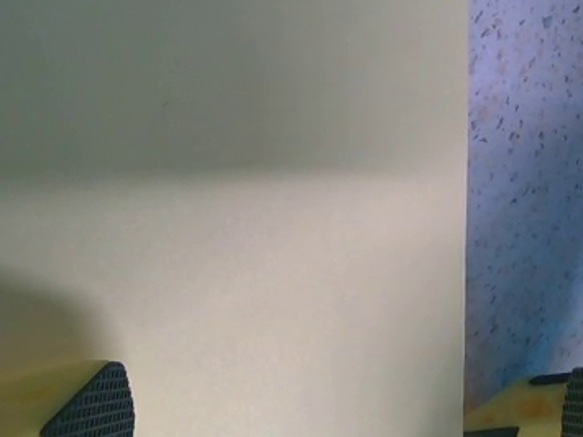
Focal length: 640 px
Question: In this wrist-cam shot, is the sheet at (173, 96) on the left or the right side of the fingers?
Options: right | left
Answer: left

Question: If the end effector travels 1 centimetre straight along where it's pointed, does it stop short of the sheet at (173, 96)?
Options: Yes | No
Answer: Yes

